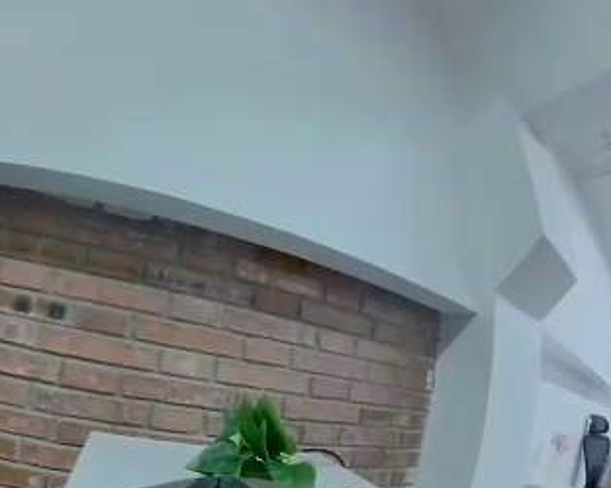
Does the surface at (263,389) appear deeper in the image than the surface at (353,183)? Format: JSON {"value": false}
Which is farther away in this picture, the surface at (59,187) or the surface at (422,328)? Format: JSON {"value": "surface at (422,328)"}
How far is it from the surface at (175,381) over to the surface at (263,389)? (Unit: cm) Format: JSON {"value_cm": 19.8}
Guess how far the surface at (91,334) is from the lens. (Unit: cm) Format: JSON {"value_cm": 43.6}
